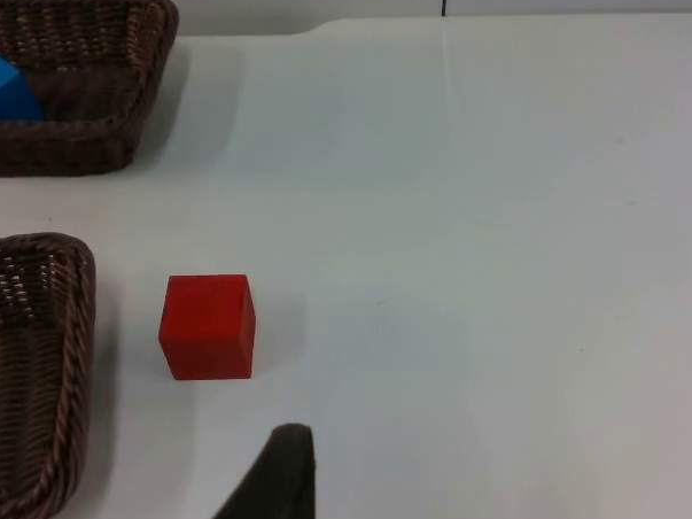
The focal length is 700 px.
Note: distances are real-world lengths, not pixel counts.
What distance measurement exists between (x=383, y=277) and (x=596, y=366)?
5.96 inches

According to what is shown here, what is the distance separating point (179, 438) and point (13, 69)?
0.337 metres

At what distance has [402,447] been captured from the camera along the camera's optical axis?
407mm

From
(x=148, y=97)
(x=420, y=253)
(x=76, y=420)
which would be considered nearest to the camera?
(x=76, y=420)

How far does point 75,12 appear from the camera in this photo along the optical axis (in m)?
0.635

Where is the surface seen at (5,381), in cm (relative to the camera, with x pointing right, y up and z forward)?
(-21.2, -7.6, 43.7)

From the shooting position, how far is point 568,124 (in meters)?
0.600

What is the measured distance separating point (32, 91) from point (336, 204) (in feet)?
1.008

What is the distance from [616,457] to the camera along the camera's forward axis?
0.398m

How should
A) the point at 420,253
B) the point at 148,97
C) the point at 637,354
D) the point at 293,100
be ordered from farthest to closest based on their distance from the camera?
the point at 293,100 → the point at 148,97 → the point at 420,253 → the point at 637,354

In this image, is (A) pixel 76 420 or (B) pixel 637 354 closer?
(A) pixel 76 420

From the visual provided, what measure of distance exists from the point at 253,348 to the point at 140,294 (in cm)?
9.7

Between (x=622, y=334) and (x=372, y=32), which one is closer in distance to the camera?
(x=622, y=334)

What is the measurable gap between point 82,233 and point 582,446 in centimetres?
38.4

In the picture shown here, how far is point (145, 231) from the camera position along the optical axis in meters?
0.535

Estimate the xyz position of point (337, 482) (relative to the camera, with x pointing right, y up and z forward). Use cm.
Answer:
(-0.5, -12.7, 39.4)

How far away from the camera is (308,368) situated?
44.6cm

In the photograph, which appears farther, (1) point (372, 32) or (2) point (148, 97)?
(1) point (372, 32)

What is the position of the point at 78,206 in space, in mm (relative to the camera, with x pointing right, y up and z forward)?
(-211, 42, 556)

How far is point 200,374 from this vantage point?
0.437m

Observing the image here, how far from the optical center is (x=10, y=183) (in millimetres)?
578

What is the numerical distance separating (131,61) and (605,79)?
0.431 meters

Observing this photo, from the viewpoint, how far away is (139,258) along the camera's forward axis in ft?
1.694
